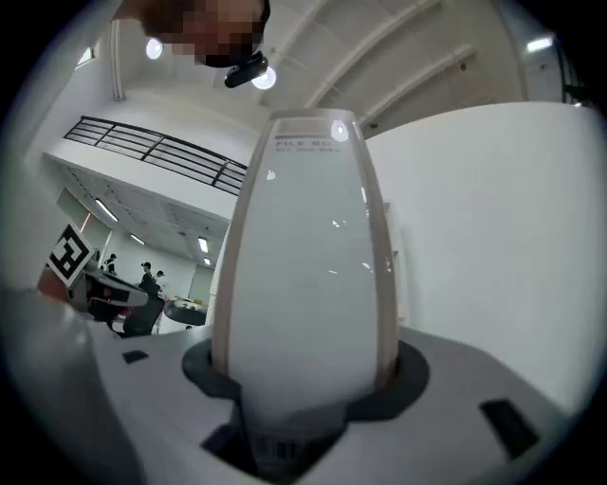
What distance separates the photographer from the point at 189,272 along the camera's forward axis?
190.97 inches

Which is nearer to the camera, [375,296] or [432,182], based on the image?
[375,296]

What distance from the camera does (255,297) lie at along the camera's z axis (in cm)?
6.1

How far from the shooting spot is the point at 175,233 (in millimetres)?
2790

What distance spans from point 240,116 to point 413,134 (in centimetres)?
362.5

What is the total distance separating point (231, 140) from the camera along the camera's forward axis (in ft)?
8.561

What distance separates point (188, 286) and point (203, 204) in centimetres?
483.1

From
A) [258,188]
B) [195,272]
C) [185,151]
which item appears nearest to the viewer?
[258,188]

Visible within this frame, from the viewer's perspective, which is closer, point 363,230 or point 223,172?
point 363,230

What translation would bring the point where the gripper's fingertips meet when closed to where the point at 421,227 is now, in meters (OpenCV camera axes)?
(0.608, -0.133, 0.506)

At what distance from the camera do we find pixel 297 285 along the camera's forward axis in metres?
0.062

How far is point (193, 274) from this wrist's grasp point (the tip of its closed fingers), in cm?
674.7

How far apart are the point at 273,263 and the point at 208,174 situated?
2995mm

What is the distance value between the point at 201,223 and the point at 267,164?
319.0 cm

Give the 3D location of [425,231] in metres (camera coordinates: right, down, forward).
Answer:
(0.604, -0.059, 0.588)

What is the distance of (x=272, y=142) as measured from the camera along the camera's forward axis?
0.312 ft

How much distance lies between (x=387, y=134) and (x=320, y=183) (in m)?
1.805

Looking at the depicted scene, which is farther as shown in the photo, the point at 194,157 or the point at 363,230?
the point at 194,157

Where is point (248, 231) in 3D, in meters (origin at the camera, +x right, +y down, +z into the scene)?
(-0.029, -0.006, 0.072)

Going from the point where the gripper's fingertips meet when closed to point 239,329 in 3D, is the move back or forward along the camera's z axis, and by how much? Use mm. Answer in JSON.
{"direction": "back", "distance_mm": 50}

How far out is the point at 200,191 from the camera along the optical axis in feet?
6.130

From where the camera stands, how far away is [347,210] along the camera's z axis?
0.074 meters

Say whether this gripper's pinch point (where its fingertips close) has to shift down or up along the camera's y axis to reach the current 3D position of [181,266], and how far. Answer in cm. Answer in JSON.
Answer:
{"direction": "down", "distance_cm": 88.1}

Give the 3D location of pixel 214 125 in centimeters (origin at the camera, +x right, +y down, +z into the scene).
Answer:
(-197.2, -261.1, 232.7)

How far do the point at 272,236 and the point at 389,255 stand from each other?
0.060 m

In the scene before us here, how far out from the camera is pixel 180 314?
0.900 meters

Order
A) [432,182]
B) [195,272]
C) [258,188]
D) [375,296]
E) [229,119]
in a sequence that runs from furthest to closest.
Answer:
[195,272]
[229,119]
[432,182]
[258,188]
[375,296]
